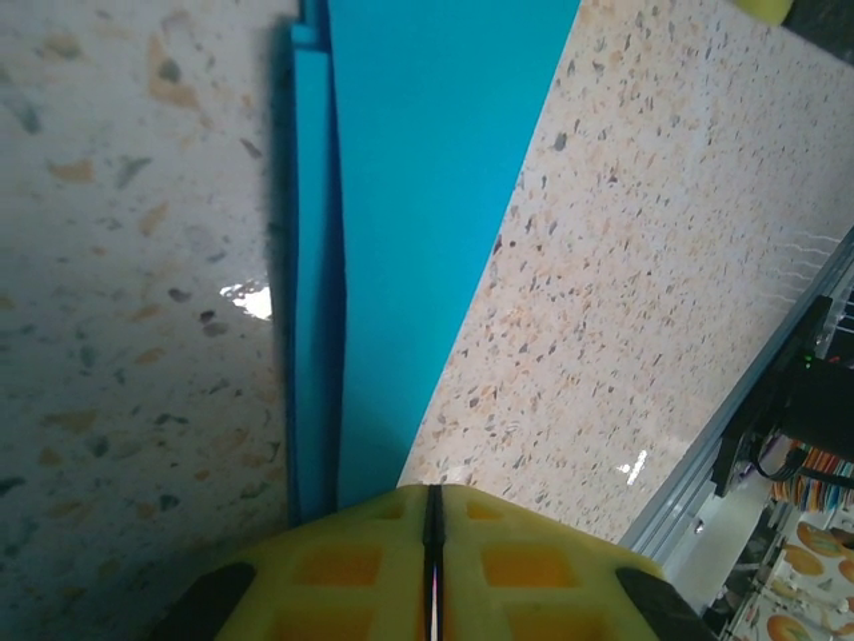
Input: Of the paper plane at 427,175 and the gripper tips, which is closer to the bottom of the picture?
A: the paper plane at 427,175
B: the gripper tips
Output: B
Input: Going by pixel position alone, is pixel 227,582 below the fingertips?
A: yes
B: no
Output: A
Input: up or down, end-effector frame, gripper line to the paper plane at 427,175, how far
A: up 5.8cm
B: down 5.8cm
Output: A
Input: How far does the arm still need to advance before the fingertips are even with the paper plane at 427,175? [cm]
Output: 0.6cm.
